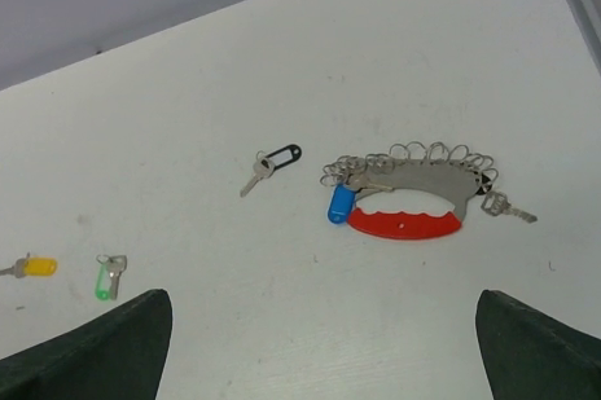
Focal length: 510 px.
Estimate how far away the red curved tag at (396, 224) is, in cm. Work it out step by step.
True span ≈ 11.3 cm
Edges: (348, 222), (460, 227)
Span in the image = sqrt((460 - 348)^2 + (227 - 222)^2) = 112 px
Distance from the camera = focal length * true span / span in the image = 510 * 11.3 / 112 = 51.5 cm
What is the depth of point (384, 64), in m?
0.589
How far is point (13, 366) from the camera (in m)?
0.088
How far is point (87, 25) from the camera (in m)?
0.687
